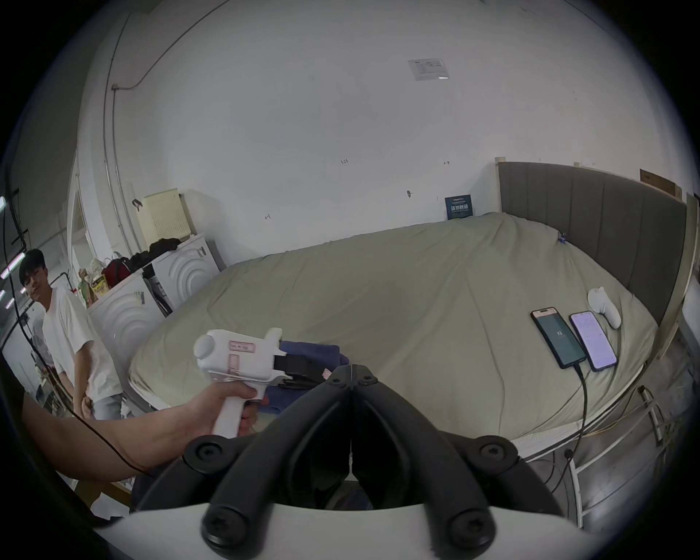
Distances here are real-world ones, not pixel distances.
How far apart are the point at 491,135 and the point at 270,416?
64.72 inches

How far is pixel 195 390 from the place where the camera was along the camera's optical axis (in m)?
0.41

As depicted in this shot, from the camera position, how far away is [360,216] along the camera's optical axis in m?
1.29

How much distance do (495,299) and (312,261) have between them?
0.81 metres

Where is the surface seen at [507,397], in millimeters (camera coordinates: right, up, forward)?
(255, -190, 236)

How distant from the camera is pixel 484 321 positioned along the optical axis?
39.4cm

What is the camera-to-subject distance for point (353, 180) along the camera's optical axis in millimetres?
1191

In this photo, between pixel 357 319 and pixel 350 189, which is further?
pixel 350 189

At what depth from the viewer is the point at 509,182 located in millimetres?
822

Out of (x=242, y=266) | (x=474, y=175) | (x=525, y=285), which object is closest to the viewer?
(x=525, y=285)

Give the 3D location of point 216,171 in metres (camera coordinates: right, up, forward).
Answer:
(-1.051, 0.850, 1.260)

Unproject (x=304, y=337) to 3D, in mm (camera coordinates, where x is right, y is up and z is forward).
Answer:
(-118, -147, 511)

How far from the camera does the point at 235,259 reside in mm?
1616

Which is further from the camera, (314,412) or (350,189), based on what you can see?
(350,189)

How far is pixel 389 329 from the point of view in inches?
18.18

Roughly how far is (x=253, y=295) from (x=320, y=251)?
461 millimetres

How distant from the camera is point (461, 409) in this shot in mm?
256

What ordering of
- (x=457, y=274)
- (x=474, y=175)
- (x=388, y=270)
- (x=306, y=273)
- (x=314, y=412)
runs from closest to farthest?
(x=314, y=412) → (x=457, y=274) → (x=388, y=270) → (x=306, y=273) → (x=474, y=175)

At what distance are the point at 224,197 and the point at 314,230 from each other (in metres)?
0.81

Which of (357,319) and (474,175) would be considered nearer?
(357,319)

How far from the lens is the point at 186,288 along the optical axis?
118.7cm

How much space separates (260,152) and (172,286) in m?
1.09

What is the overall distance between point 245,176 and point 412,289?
139.9 centimetres
